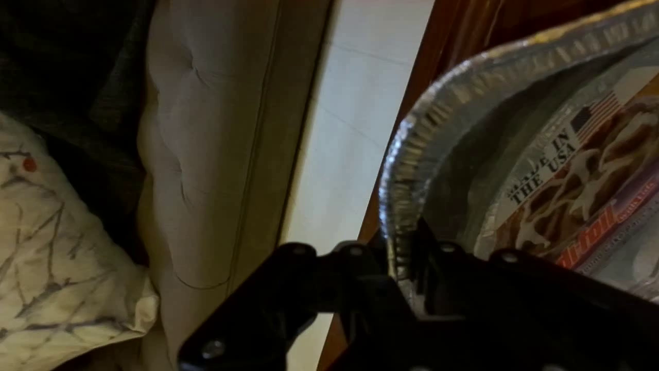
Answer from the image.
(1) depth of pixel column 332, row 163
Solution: 494 mm
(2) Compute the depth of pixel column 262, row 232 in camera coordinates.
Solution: 632 mm
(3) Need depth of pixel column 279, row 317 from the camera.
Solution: 95 mm
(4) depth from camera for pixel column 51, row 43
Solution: 569 mm
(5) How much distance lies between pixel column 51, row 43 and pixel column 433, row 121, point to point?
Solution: 667 mm
